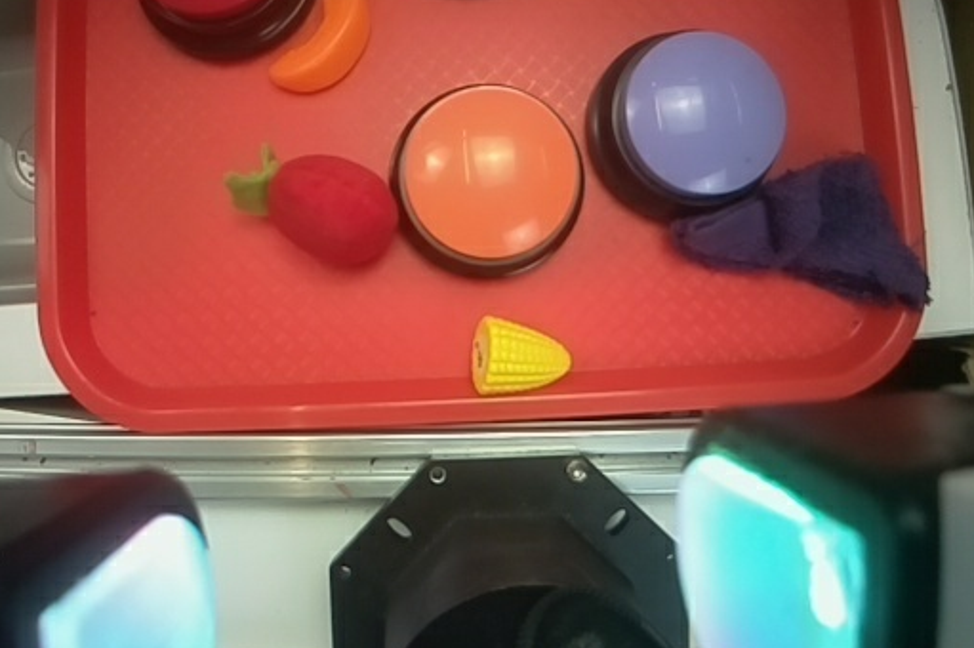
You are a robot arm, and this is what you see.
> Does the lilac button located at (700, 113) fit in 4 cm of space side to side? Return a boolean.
false
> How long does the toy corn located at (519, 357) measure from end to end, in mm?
I'd guess 43 mm.
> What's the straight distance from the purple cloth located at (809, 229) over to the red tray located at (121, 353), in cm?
The distance is about 31.3 cm.
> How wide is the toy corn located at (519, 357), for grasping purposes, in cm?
Probably around 2.9 cm.
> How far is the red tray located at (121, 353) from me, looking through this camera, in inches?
Estimated at 11.3 in.
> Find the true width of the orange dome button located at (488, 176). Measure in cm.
I'd say 7.7 cm.
